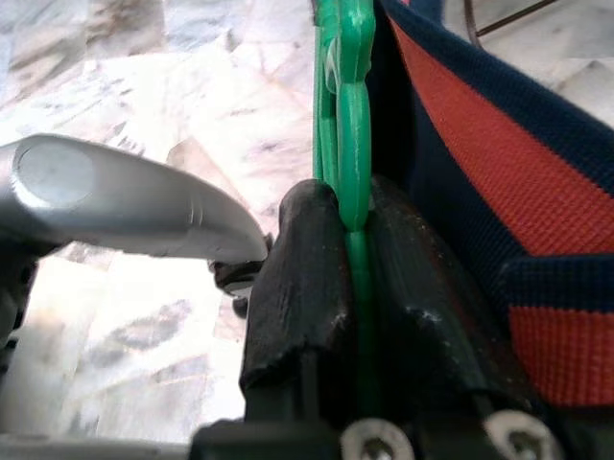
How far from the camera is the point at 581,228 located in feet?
0.195

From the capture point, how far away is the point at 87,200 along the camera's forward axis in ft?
0.918

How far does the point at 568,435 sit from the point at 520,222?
1.33 inches

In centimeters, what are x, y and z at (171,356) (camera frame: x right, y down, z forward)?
(-27.1, 26.4, 78.1)

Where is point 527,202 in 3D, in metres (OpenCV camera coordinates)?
(0.039, -0.004, 0.067)

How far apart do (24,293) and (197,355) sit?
494 millimetres

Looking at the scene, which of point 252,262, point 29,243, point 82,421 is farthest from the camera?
point 82,421

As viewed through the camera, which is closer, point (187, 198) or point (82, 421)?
point (187, 198)

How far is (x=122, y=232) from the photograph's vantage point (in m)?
0.307

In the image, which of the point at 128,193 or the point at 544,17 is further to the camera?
the point at 544,17

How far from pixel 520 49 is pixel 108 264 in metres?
1.205

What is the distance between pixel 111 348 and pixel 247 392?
2.869 feet

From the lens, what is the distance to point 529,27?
1.072 m

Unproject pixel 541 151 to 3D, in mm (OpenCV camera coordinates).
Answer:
(40, -13, 65)

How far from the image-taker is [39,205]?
262 mm

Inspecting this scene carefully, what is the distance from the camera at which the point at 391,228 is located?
0.065m

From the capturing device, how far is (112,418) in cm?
76.2

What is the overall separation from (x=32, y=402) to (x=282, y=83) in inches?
35.26

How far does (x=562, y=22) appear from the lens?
1046 mm

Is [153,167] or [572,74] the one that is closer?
[153,167]

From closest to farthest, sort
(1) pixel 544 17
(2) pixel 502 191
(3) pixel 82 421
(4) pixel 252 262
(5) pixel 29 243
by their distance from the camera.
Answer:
(2) pixel 502 191 < (5) pixel 29 243 < (4) pixel 252 262 < (3) pixel 82 421 < (1) pixel 544 17

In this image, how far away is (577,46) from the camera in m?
1.016

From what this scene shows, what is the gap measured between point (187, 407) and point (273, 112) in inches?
26.19
